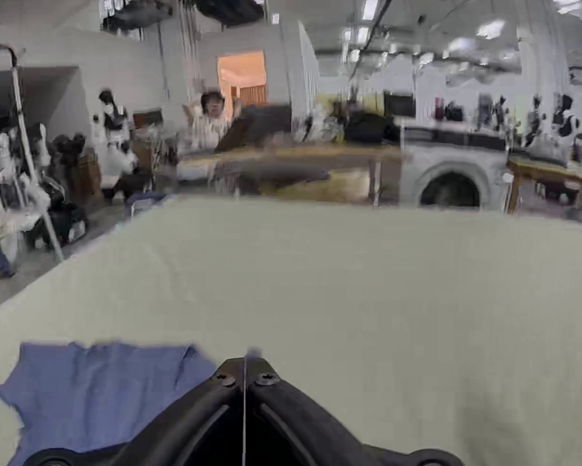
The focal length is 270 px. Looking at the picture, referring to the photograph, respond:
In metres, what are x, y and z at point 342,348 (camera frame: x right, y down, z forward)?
(0.079, 0.166, 0.375)

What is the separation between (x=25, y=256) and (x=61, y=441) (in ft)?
9.048

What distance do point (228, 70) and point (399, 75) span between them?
4686mm

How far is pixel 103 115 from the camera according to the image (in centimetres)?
259.1

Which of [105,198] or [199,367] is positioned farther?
[105,198]

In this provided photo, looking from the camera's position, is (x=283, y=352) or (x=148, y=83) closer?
(x=283, y=352)

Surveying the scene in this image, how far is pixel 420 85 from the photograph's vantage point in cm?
650.3

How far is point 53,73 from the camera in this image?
275.3 cm

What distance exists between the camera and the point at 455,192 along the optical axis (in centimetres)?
122.7

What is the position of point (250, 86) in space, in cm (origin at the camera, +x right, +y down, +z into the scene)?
(-78.6, -328.6, 550.9)

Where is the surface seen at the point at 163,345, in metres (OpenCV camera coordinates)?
(-0.189, 0.174, 0.359)

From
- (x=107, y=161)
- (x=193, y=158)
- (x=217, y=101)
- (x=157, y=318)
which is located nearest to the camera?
(x=157, y=318)

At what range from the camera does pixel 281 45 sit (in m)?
5.032

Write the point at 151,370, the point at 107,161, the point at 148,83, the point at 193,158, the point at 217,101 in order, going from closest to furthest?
the point at 151,370, the point at 193,158, the point at 217,101, the point at 107,161, the point at 148,83

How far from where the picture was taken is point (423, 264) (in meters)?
0.588

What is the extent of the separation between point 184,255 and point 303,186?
122.0 cm

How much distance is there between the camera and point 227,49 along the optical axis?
5.073 m

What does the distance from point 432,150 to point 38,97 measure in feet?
19.449

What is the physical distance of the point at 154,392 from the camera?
28.2 cm

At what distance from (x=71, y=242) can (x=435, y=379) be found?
2.744 metres

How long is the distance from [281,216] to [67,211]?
225.1 cm

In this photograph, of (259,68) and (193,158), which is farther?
(259,68)

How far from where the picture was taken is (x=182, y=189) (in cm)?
374.0
